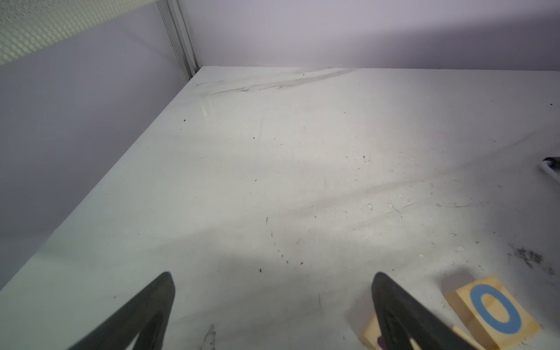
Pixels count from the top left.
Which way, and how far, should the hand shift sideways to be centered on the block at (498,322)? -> Maybe 5.1 in to the right.
